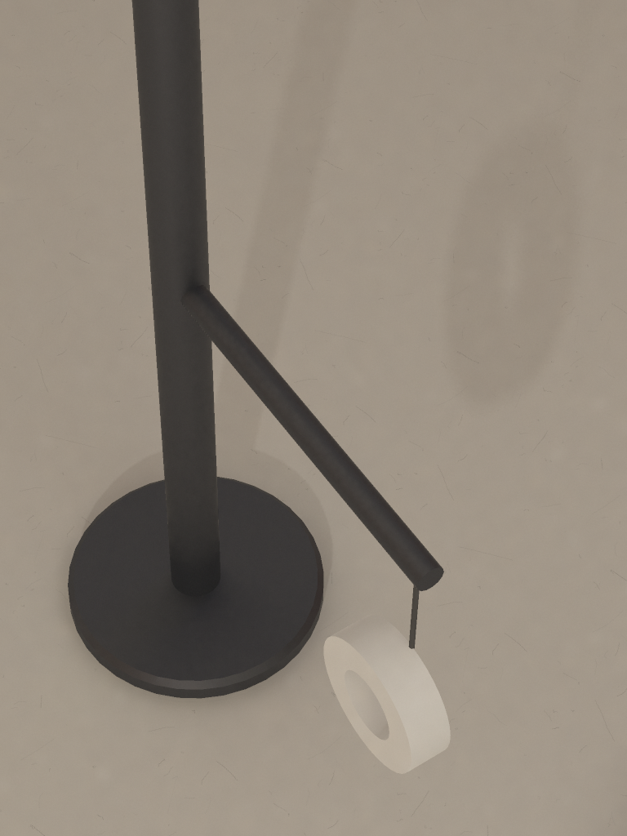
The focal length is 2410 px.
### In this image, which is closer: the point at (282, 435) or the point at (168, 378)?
the point at (168, 378)

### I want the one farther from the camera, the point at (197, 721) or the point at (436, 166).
the point at (436, 166)

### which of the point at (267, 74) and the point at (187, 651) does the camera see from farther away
the point at (267, 74)

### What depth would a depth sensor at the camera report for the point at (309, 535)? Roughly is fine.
118 centimeters

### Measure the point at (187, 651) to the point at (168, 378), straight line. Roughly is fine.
17 centimeters

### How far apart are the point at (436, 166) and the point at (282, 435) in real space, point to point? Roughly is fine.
21 centimeters

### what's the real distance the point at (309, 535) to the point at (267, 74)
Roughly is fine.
33 centimeters

